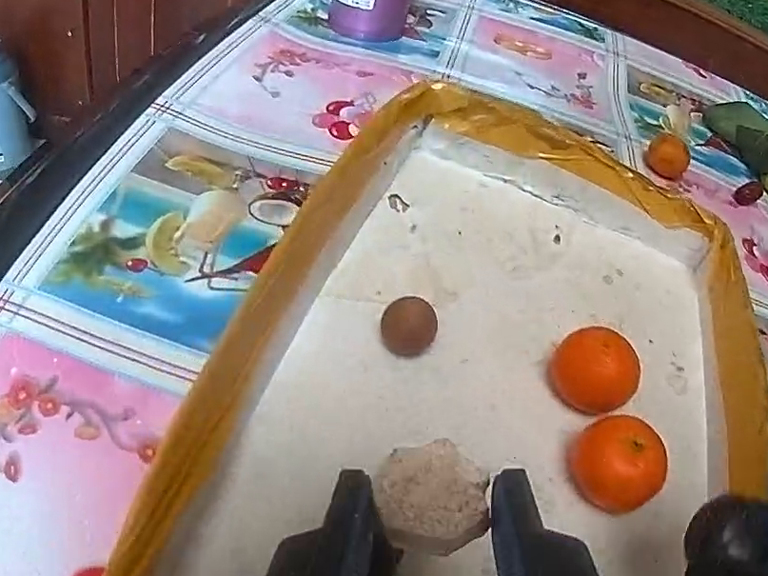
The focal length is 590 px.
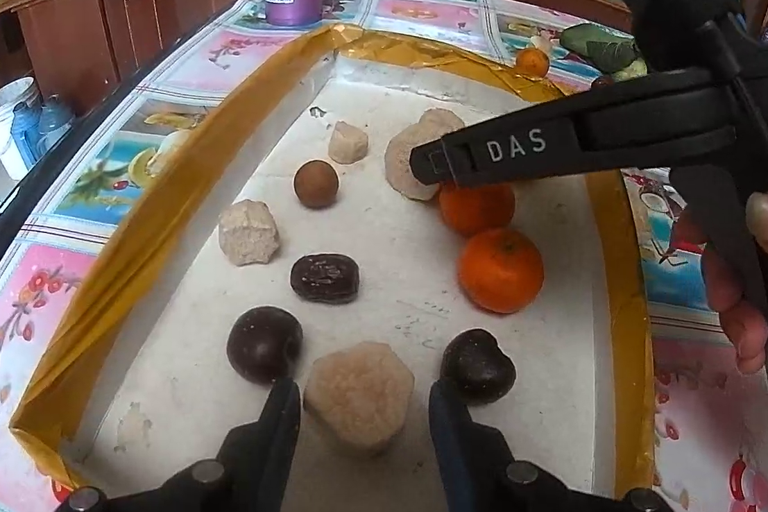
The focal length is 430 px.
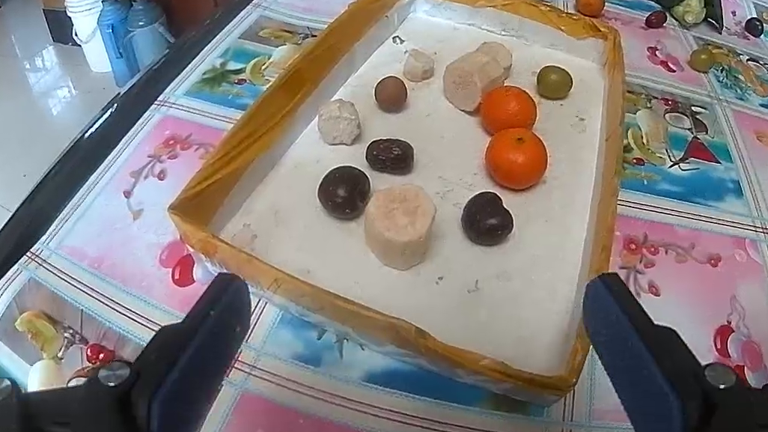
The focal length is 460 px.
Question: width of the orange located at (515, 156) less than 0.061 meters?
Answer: yep

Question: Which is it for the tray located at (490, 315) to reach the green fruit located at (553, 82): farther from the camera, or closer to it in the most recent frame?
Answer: farther

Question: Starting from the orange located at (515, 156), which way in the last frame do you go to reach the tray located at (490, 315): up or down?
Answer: down

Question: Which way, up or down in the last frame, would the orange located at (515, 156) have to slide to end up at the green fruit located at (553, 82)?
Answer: up

